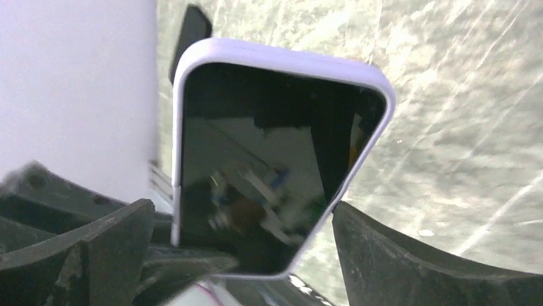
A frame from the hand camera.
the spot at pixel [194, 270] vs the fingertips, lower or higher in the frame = lower
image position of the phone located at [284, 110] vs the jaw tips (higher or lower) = higher
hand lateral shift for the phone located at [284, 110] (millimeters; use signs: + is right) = 16
